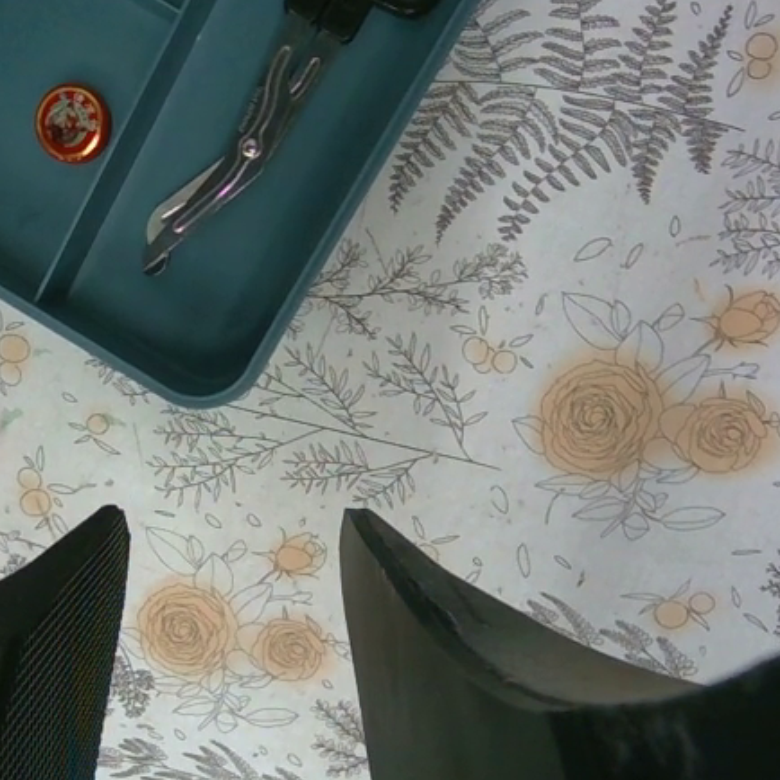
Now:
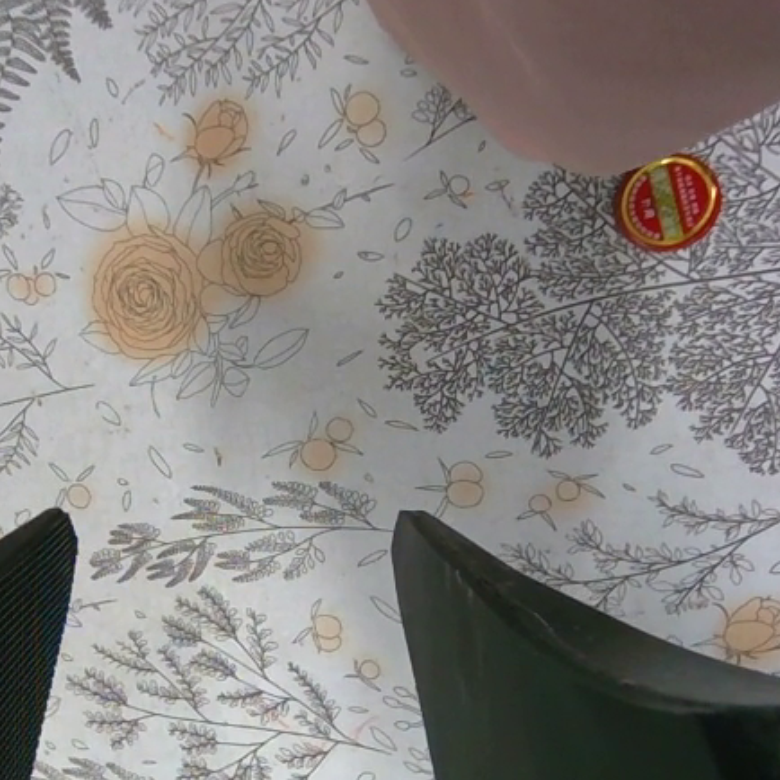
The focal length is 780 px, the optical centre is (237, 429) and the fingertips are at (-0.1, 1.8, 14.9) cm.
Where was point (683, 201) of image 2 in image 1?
out of view
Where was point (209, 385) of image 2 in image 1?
[609, 518]
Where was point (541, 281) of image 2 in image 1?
out of view
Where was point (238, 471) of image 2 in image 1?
[591, 598]
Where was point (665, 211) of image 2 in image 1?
out of view
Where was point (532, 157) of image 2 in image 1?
out of view
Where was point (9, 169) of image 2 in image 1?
[530, 243]
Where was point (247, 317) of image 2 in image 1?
[678, 479]
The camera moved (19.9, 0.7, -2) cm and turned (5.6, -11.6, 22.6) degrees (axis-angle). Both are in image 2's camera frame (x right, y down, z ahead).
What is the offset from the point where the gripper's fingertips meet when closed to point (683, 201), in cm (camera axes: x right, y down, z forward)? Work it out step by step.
Match in image 1: out of view, so can't triangulate
Depth ≈ 20.6 cm
Right of the camera = (x - centre x) × depth / focal length = (683 - 237) × 20.6 / 780 = 11.8 cm
Down from the camera = (y - centre y) × depth / focal length = (201 - 429) × 20.6 / 780 = -6.0 cm
Offset = (right, down, depth) - fingertips = (11.8, -6.0, 20.6) - (-0.1, 1.8, 14.9) = (11.9, -7.8, 5.7) cm
Between the fingers? no
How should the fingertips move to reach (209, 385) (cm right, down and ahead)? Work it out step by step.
Match in image 1: (609, 518)
Lens distortion: small
Without the rotation = (609, 518) rotated by (-5.6, 11.6, -22.6) degrees = (850, 406)
Disparity in x = 850 - 209 = 641 px
Pixels from centre = 850 - 237 = 613 px
Depth = (focal length × move right - pixels from centre × move ahead) / disparity = (780 × 19.9 - 613 × (-2)) / 641 = (15522 - (-1226)) / 641 = 16748 / 641 = 26.1 cm
Right of the camera = (x - centre x) × depth / focal length = (209 - 237) × 26.1 / 780 = -0.9 cm
Down from the camera = (y - centre y) × depth / focal length = (385 - 429) × 26.1 / 780 = -1.5 cm
Offset = (right, down, depth) - fingertips = (-0.9, -1.5, 26.1) - (-0.1, 1.8, 14.9) = (-0.8, -3.3, 11.2) cm
Between the fingers? no
